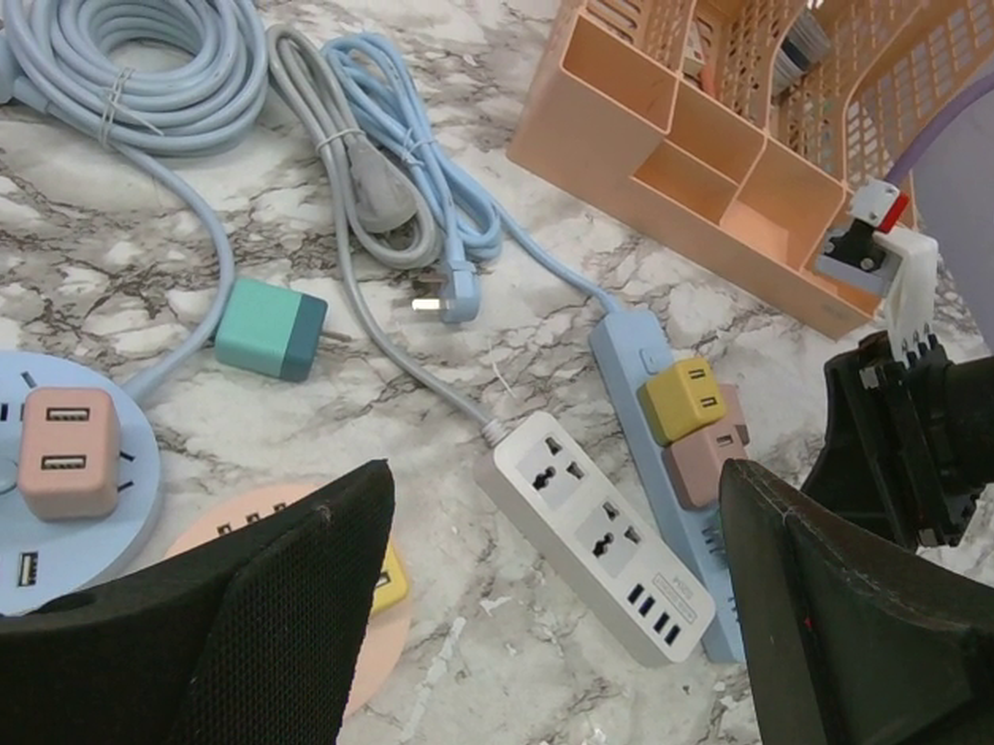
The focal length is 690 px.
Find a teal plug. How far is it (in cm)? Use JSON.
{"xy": [268, 333], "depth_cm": 33.8}
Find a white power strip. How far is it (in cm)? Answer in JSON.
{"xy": [539, 476], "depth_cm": 38.0}
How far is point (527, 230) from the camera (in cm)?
48.0
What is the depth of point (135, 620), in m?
0.07
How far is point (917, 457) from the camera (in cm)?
30.2
